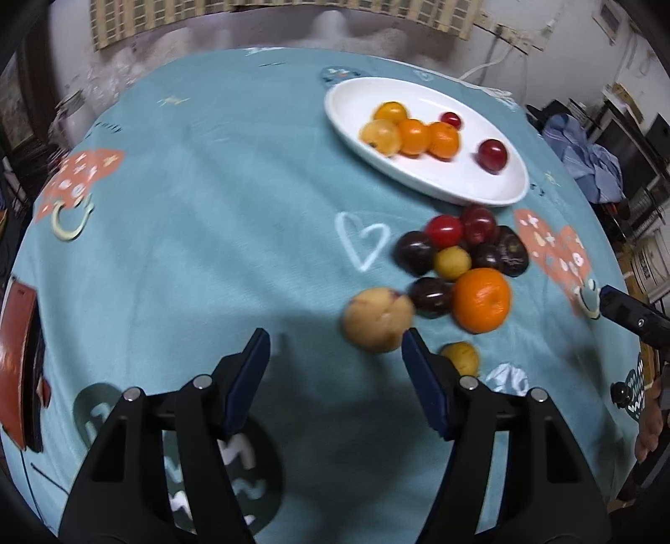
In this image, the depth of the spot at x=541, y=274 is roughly 20.1 centimeters.
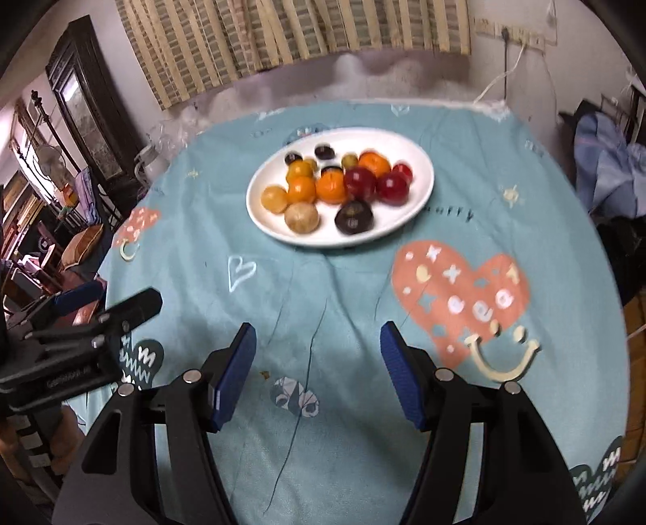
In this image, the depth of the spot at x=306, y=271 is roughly 27.0 centimeters.
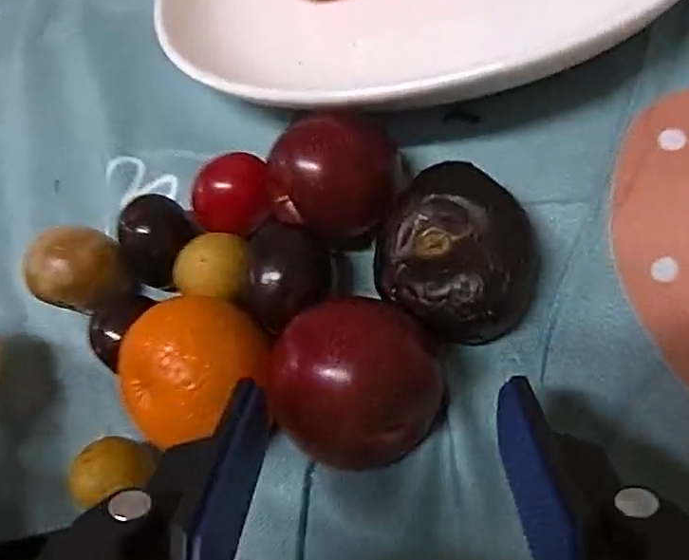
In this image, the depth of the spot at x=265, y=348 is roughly 14.8 centimeters.
